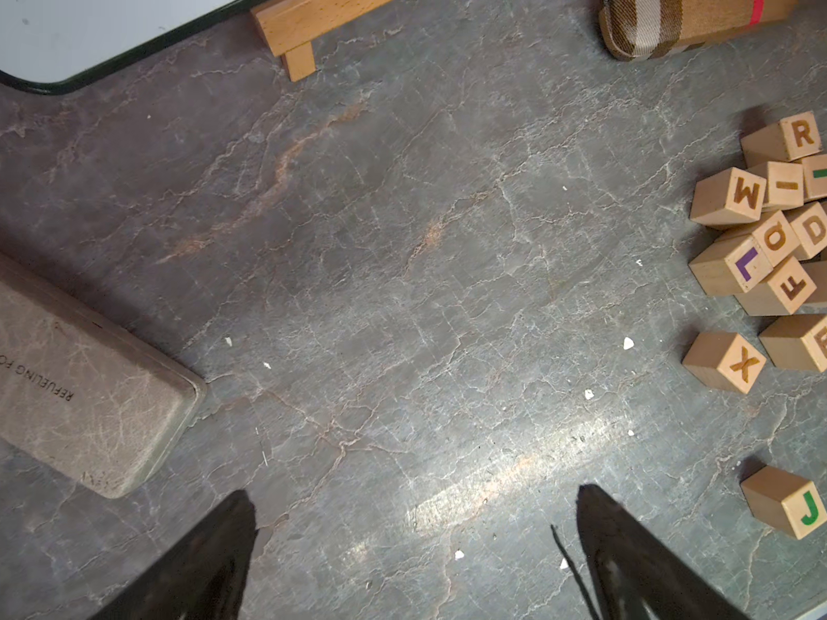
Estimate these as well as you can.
> If a rail moved the gripper sideways until it reached the light-wood letter block @ (727, 201), would it carry the gripper right or left in the camera image?
right
> If rows were numbered upward starting from the bottom edge, which of the light-wood letter block @ (727, 201) or the light-wood cube @ (782, 496) would be in a higher-numbered row?
the light-wood letter block
